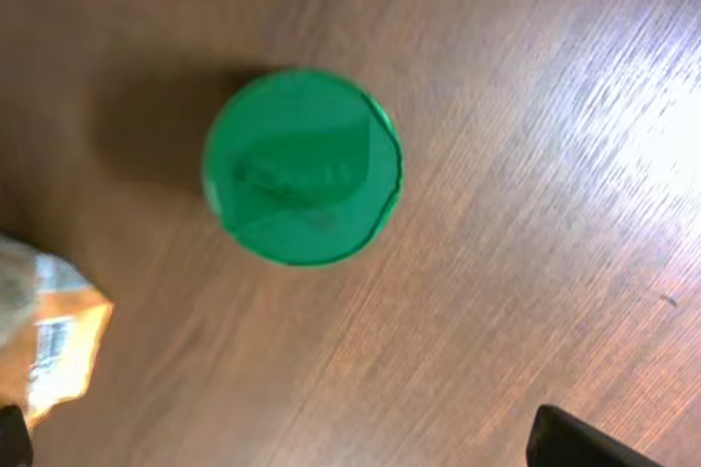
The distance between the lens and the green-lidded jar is 15.7 cm.
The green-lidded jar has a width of 6.5 cm.
